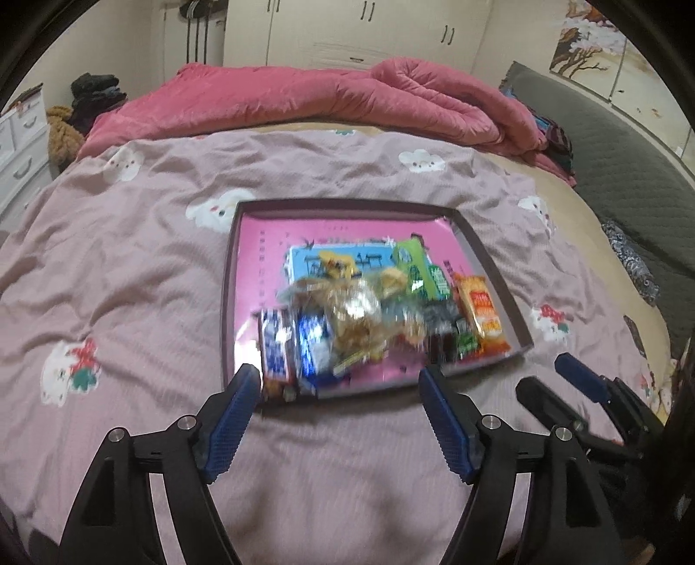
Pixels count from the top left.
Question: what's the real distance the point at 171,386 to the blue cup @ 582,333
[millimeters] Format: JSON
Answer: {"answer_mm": null}

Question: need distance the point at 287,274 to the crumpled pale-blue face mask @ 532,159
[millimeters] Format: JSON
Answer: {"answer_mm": null}

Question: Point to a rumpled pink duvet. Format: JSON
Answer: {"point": [331, 104]}

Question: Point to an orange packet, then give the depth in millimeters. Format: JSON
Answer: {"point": [481, 314], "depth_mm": 250}

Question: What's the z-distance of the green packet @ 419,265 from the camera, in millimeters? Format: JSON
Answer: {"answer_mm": 273}

